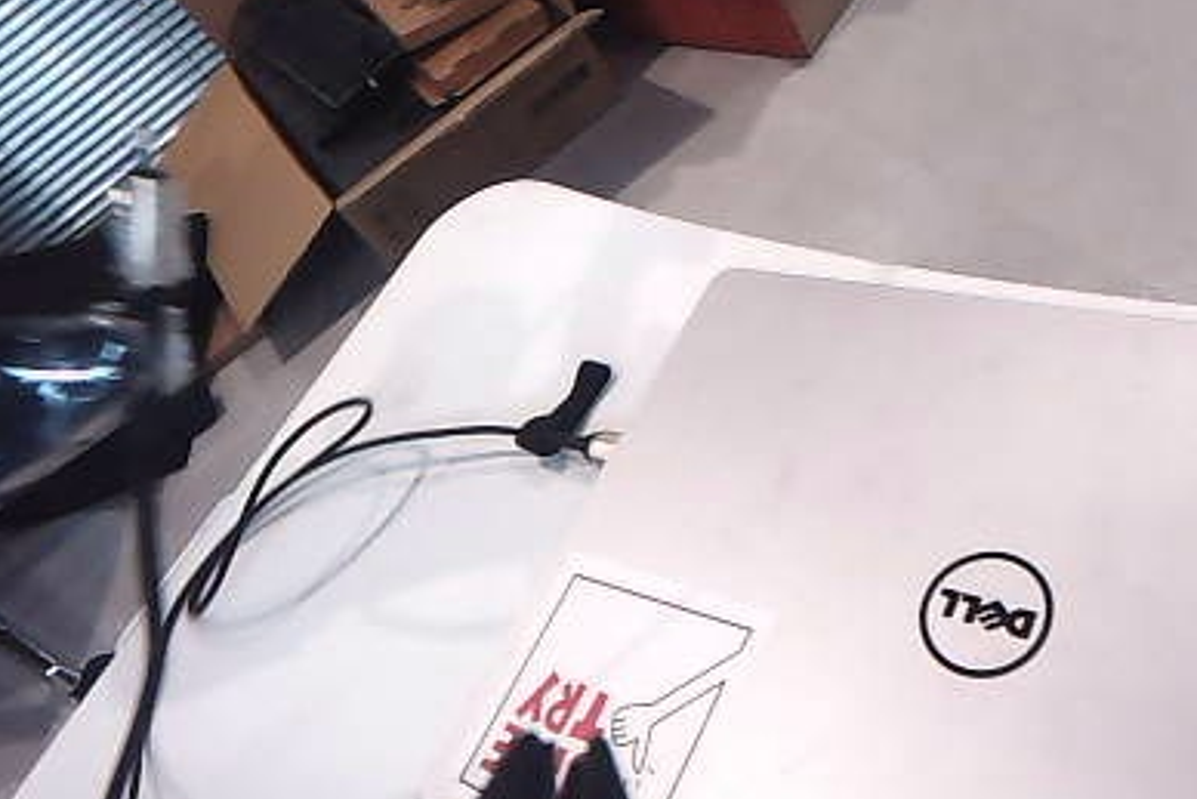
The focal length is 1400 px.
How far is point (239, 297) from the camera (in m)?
1.852
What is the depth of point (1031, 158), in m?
1.521
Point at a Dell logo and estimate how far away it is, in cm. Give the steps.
Position in the image: (985, 609)
Edge pixels: (920, 615), (1050, 615)
Span in the image = 1050 - 920 = 130 px
Physical span ≈ 3.8 cm
Depth = focal length × physical span / span in the image = 1400 × 3.8 / 130 = 40.9 cm
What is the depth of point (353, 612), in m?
0.549
